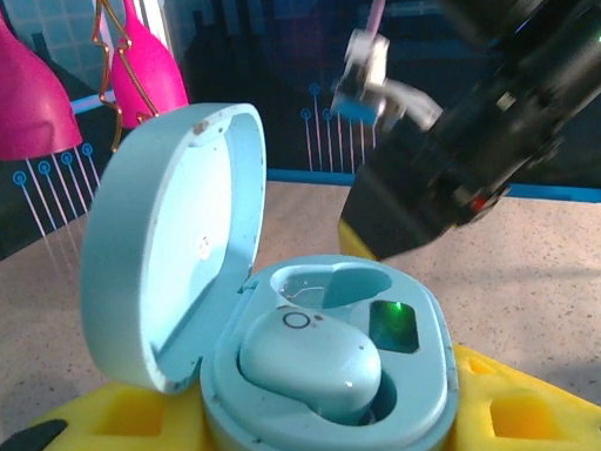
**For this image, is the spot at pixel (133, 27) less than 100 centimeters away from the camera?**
Yep.

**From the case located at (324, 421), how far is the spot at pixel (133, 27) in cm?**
54.0 centimeters.

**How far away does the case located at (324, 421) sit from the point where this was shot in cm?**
5.8 centimeters.

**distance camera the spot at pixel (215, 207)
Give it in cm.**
9.4 centimeters.

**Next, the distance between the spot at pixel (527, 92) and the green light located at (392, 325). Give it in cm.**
20.4 centimeters.

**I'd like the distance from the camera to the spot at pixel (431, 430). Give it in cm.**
6.1 centimeters.

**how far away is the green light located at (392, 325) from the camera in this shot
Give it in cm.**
7.9 centimeters.

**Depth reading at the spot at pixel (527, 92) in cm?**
23.1 centimeters.

